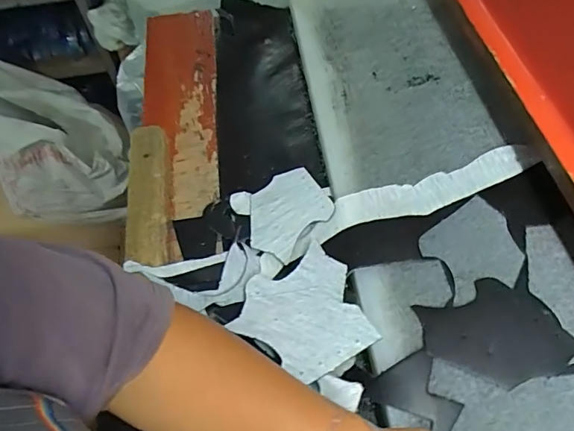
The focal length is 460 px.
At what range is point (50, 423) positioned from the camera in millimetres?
233

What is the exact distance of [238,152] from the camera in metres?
0.611

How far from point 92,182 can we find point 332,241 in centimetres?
111.8

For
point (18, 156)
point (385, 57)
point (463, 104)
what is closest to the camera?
point (463, 104)

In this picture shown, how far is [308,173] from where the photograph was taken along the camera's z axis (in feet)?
1.916

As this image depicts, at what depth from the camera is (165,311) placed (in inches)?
12.61

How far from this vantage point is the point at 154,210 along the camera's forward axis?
19.84 inches

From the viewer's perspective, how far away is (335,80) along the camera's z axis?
2.089 feet

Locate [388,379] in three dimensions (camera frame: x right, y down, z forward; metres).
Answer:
(0.092, 0.148, 0.414)

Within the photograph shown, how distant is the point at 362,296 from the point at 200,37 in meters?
0.472

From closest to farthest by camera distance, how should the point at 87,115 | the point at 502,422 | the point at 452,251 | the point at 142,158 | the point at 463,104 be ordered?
1. the point at 502,422
2. the point at 452,251
3. the point at 142,158
4. the point at 463,104
5. the point at 87,115

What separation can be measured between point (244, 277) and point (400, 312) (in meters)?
0.163

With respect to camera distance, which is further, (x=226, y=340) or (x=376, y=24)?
(x=376, y=24)

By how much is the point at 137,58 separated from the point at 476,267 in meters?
0.802

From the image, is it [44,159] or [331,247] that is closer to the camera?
[331,247]

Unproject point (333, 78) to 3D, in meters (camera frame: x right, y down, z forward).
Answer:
(0.065, -0.191, 0.639)

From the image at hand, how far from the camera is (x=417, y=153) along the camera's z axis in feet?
1.839

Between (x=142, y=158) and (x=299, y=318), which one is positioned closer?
(x=299, y=318)

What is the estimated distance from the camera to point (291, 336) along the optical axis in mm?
437

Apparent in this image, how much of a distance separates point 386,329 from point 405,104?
1.043 feet

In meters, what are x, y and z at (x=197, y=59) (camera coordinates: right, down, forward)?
(-0.131, -0.229, 0.671)

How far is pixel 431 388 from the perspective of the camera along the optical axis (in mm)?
407

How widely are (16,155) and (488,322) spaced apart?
4.221 feet
